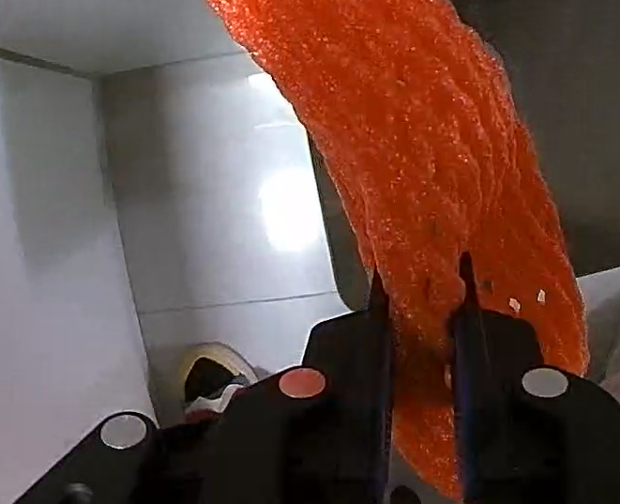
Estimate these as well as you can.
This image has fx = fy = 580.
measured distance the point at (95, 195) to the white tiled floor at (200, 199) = 12.4 centimetres
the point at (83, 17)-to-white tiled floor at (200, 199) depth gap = 30.9 centimetres
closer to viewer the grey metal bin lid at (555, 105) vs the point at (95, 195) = the grey metal bin lid at (555, 105)
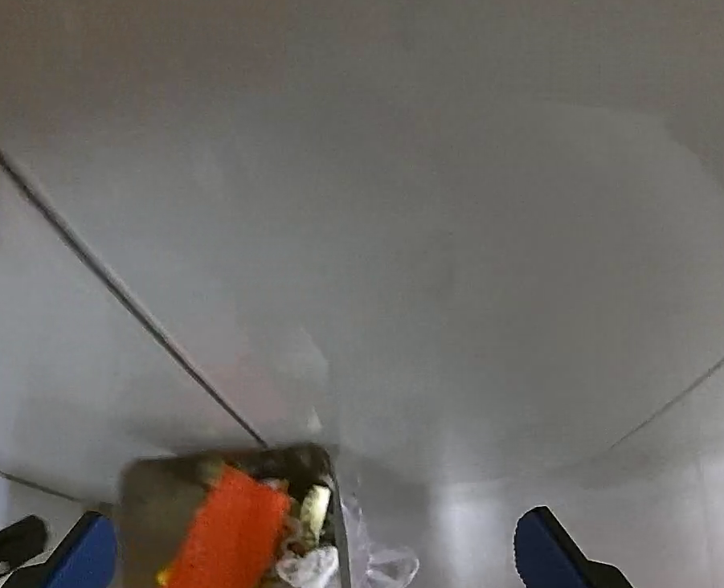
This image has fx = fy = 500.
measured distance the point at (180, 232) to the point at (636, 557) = 77.3 centimetres
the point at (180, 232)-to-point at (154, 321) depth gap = 4.8 centimetres
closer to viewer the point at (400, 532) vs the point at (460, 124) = the point at (460, 124)
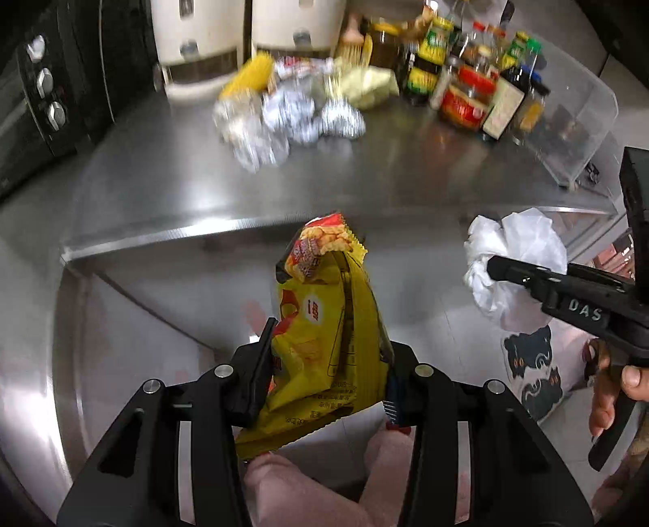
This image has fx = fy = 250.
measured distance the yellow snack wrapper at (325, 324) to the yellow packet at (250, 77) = 33.4 centimetres
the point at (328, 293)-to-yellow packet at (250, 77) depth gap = 17.3 centimetres
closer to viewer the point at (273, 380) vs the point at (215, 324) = the point at (273, 380)
